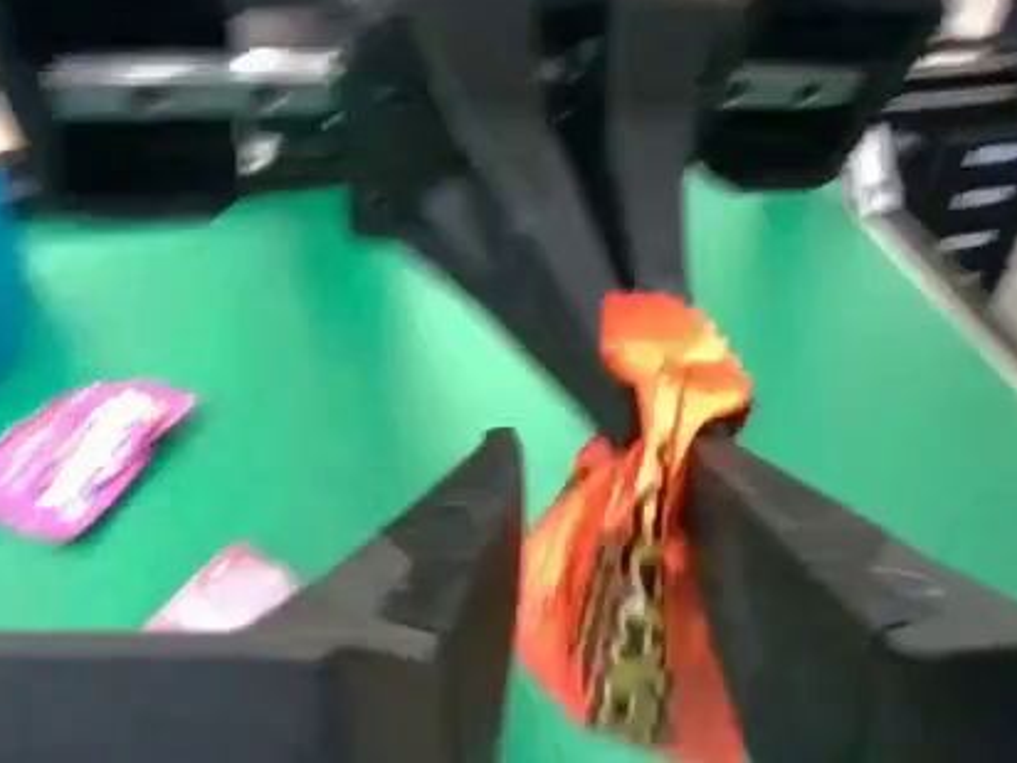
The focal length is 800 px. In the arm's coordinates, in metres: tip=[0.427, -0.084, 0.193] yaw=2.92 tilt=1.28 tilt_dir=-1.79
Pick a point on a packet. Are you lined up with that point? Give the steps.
Packet: at (638, 529)
Where the gripper would land if lowered vertically: (606, 465)
Offset right in the picture ~ 0.003 m
Offset up in the picture ~ -0.010 m
Picture right, in the arm's axes = (cos(yaw), sin(yaw)) = (cos(2.92), sin(2.92)) = (-0.976, 0.220)
Picture up, in the arm's axes = (-sin(yaw), cos(yaw)) = (-0.220, -0.976)
Move = offset right * picture right + offset up * picture up = 0.003 * (-0.976, 0.220) + (-0.010) * (-0.220, -0.976) = (-0.001, 0.010) m
Target = tip + move = (0.427, -0.084) + (-0.001, 0.010) = (0.426, -0.074) m
Distance to move = sqrt((-0.001)**2 + 0.010**2) = 0.010 m
Lined up (within 0.02 m)? 0.010 < 0.02, so yes
